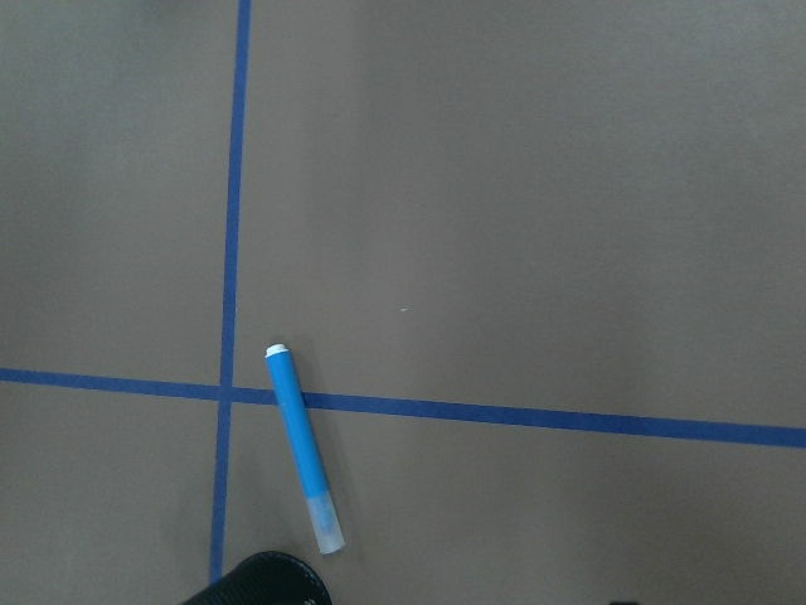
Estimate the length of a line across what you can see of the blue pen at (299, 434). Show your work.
True size ≈ 13.3 cm
Edge pixels: (274, 344), (333, 550)
Size in the image = √((333 − 274)² + (550 − 344)²) = 214 px
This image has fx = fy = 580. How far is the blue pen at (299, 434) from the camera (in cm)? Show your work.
Depth = focal length × true size ÷ size in the image = 580 × 13.3 ÷ 214 = 36.0 cm
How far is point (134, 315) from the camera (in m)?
0.424
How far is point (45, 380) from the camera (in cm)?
44.7
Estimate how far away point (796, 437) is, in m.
0.292
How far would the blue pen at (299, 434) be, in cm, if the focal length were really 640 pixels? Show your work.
Depth = focal length × true size ÷ size in the image = 640 × 13.3 ÷ 214 = 39.8 cm
